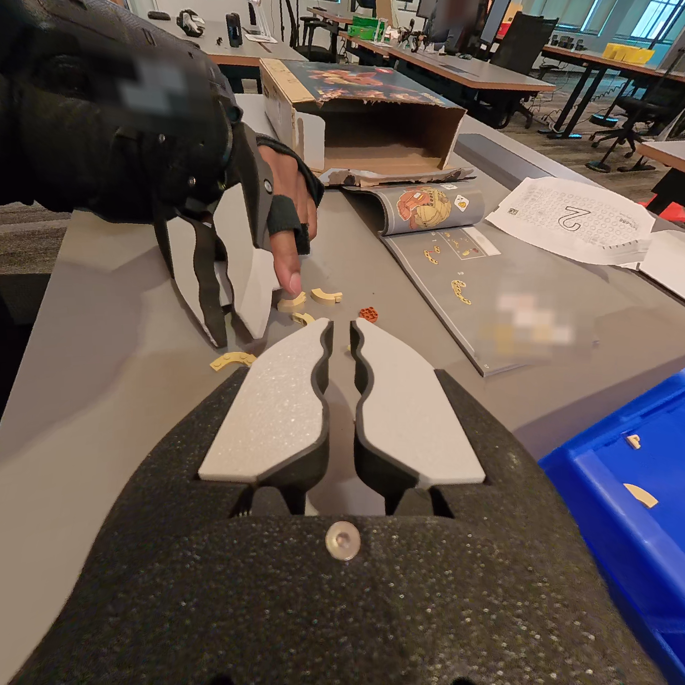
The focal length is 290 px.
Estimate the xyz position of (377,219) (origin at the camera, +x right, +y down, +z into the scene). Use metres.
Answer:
(0.043, -0.150, 0.350)

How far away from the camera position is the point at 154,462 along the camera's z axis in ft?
0.216

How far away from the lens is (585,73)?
11.135ft

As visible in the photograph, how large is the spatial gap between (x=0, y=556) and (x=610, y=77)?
7026 millimetres

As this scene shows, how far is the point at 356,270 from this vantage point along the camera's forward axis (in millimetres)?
284

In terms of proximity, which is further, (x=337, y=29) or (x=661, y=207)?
(x=337, y=29)

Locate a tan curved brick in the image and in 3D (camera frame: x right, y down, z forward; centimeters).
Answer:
[293,304], at (-4.1, -3.2, 23.8)

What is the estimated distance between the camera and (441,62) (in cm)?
221.6

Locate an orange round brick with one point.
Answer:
(369,313)

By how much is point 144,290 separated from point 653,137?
19.648 feet

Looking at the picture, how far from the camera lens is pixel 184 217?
0.638ft

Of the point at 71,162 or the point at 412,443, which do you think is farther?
the point at 71,162

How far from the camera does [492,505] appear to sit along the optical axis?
0.193ft

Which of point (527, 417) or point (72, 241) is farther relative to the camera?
point (72, 241)

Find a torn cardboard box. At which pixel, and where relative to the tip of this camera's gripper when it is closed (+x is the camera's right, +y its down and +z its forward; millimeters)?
(370, 122), offset (58, -436, 438)

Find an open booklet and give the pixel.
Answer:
(482, 296)

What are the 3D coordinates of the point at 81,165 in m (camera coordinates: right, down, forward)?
(-0.240, -0.163, 0.264)

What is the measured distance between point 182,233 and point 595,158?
16.215 feet

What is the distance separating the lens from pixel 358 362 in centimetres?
10.2

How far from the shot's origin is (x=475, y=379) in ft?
0.709

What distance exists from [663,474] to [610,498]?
0.353 feet
